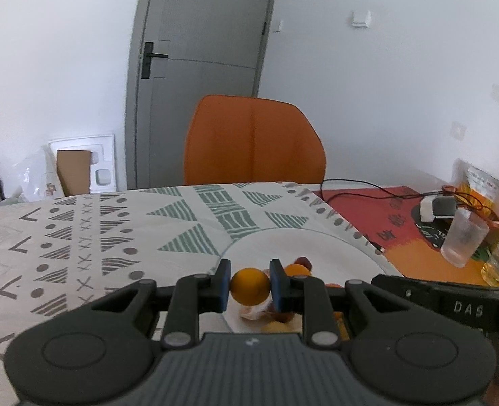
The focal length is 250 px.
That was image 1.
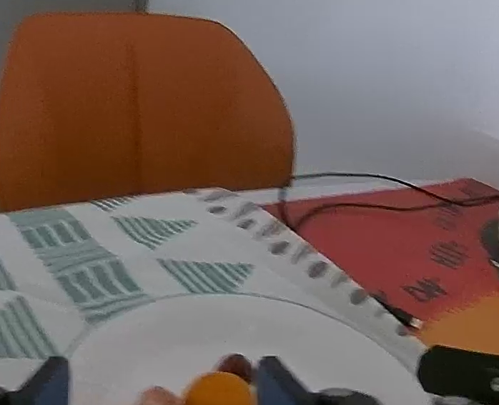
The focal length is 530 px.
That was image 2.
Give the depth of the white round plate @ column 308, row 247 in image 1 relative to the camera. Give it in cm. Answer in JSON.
{"answer_cm": 31.7}
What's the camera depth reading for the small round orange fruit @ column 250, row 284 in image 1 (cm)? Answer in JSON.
{"answer_cm": 12.4}
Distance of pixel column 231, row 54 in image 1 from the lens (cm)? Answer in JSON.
{"answer_cm": 142.9}
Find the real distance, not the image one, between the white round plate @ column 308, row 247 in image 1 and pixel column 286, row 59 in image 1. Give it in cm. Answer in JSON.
{"answer_cm": 136.2}
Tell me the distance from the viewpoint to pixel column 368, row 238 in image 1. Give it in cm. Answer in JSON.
{"answer_cm": 41.7}
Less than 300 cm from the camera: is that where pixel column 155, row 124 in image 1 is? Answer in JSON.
{"answer": true}
